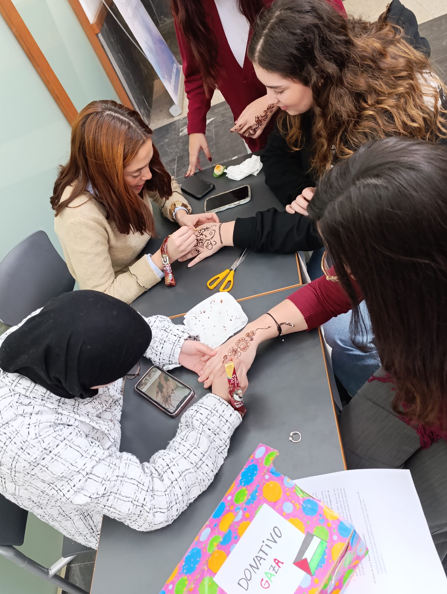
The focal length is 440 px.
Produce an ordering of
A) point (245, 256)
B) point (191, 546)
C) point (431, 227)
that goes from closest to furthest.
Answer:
1. point (431, 227)
2. point (191, 546)
3. point (245, 256)

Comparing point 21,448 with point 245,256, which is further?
point 245,256

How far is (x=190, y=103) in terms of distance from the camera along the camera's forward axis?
216 cm

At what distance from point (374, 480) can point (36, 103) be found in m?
2.96

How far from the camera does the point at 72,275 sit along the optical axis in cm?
178

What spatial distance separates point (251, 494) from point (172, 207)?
1239 mm

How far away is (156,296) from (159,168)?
0.56 meters

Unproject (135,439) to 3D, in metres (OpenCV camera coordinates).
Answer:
(-0.24, 0.40, 1.22)

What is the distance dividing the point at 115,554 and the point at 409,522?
2.18 ft

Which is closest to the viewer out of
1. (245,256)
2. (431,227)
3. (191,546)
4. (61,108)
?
(431,227)

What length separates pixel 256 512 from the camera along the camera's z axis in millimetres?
905

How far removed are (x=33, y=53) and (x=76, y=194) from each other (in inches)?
75.4

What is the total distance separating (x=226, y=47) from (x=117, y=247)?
3.11ft

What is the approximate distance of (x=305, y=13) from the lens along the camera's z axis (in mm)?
1294

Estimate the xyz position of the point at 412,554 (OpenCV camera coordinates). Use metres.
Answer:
(0.38, 0.52, 0.89)

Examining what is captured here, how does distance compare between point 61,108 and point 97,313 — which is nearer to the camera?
point 97,313

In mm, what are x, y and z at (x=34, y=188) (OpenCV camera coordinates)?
(-1144, -657, 2654)

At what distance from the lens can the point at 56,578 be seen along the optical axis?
4.74 ft

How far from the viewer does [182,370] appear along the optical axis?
134 cm

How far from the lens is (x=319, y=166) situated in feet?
4.93

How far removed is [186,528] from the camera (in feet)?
3.33

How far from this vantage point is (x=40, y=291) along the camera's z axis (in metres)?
1.89

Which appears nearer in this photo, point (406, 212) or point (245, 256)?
point (406, 212)
